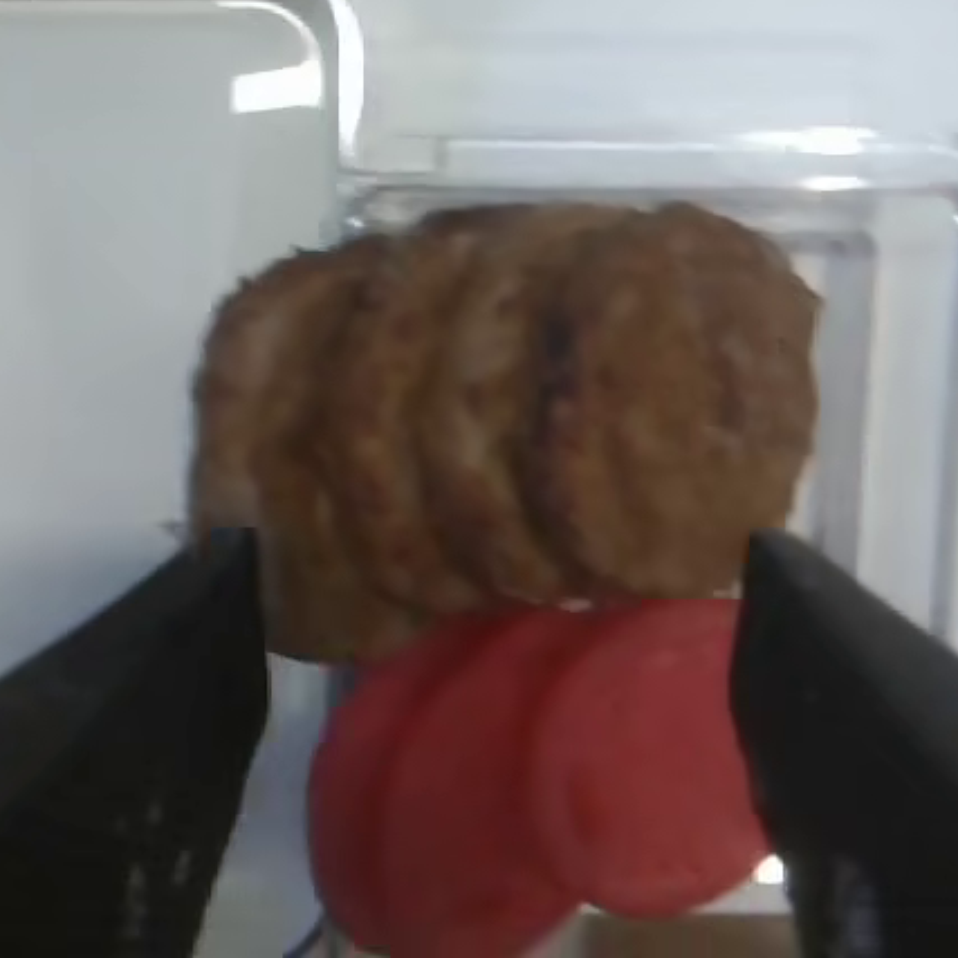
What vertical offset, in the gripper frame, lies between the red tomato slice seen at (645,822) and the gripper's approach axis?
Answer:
down 115 mm
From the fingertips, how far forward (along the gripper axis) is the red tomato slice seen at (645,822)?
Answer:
90 mm
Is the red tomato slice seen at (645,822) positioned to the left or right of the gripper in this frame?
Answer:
right
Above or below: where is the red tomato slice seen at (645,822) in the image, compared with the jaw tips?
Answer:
below
